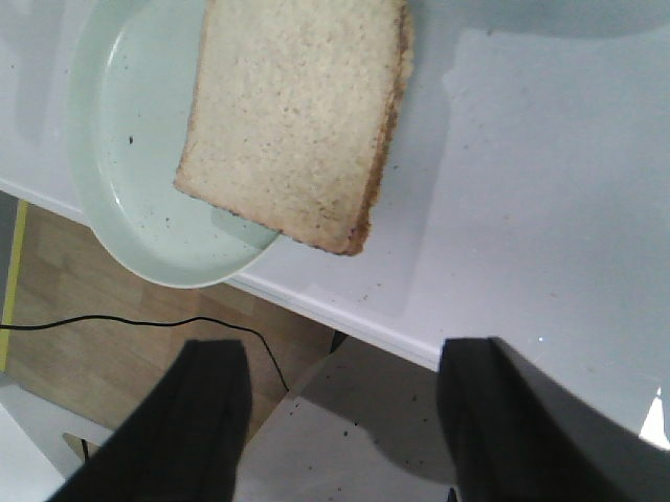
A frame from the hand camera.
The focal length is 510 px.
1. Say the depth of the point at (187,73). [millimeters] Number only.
295
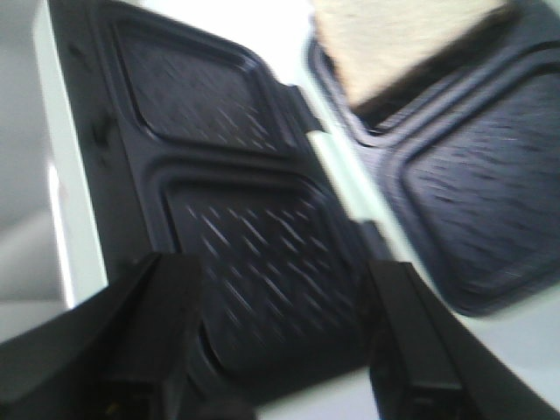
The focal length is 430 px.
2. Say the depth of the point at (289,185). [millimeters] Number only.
278
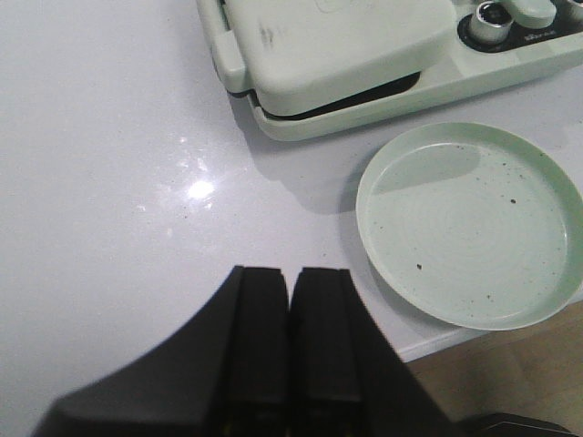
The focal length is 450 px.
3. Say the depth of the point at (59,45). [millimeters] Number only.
495
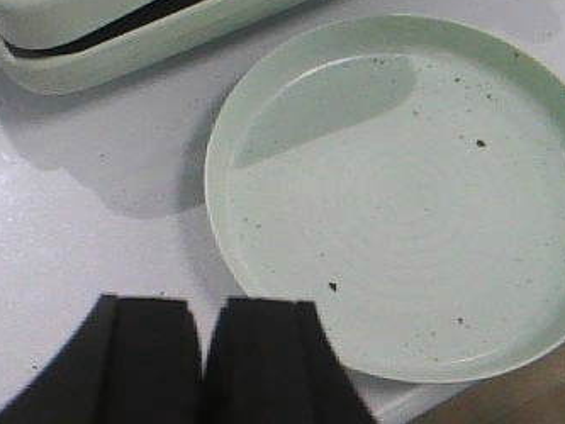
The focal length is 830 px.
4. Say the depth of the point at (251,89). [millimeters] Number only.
402
